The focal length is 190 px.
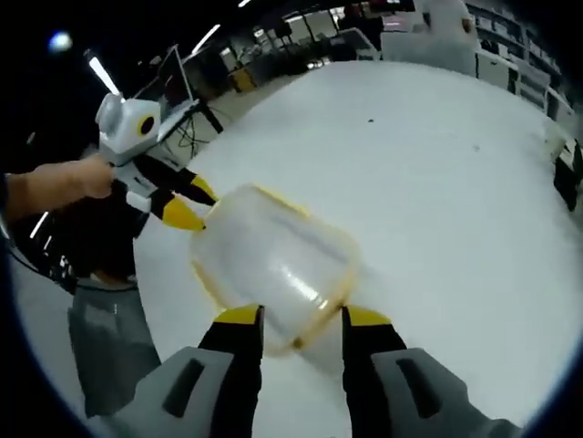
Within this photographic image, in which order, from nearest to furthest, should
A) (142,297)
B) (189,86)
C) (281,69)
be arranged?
(142,297) < (189,86) < (281,69)

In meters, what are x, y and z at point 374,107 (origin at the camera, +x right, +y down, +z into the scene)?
(0.165, -0.252, 0.347)

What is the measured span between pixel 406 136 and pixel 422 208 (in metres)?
0.151

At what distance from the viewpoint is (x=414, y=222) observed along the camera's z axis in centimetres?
19.2

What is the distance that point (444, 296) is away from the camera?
0.456 feet

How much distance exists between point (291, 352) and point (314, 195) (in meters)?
0.199

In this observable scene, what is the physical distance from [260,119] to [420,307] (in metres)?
0.572

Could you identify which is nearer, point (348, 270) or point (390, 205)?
point (348, 270)

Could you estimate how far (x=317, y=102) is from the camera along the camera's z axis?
44.6 cm

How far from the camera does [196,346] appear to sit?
19.6 centimetres

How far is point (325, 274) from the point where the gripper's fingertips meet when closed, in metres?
0.067

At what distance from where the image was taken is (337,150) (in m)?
0.303

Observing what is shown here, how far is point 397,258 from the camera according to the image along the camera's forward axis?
179mm

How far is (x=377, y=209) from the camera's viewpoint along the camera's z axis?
219 millimetres

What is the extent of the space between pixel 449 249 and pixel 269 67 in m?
5.388

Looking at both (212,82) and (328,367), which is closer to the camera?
(328,367)

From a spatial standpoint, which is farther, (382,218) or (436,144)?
(436,144)

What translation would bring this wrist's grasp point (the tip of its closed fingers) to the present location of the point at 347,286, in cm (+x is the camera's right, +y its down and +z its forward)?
(3.7, 1.0, 5.5)

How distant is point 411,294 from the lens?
6.11 inches

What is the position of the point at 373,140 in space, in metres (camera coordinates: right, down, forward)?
(0.124, -0.136, 0.287)

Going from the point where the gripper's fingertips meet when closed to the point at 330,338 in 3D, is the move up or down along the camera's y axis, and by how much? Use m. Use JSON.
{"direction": "down", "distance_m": 0.057}

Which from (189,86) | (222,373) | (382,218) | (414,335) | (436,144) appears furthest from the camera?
(189,86)

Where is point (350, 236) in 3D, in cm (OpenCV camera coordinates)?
(5.7, 1.6, 21.3)

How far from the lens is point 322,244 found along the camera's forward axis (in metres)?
0.212

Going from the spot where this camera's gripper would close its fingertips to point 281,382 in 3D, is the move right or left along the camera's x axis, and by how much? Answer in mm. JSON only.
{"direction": "left", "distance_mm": 30}

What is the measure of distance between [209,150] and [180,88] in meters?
0.287

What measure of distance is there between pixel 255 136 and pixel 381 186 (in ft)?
1.153
